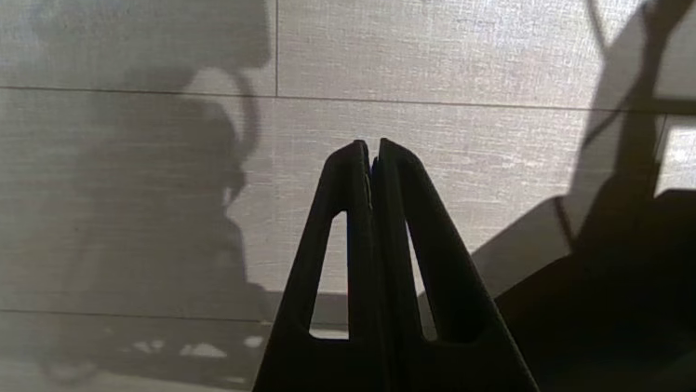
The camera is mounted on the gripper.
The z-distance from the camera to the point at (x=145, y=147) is 44 cm.
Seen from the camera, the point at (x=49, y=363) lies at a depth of 53 cm.
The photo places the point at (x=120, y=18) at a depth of 40 cm.
